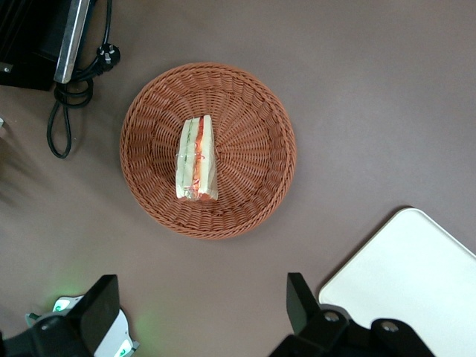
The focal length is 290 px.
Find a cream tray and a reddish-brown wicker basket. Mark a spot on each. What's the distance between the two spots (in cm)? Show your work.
Cream tray: pixel (414, 265), depth ~ 55.0 cm
Reddish-brown wicker basket: pixel (249, 149), depth ~ 50.6 cm
Gap across the image ~ 38.5 cm
Depth gap = 55.0 - 50.6 = 4.4 cm
Straight-line distance = sqrt(gap across the image**2 + depth gap**2) = sqrt(38.5**2 + 4.4**2) = 38.8 cm
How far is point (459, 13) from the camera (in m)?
0.458
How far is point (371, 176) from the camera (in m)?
0.522
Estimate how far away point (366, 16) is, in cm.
46.7
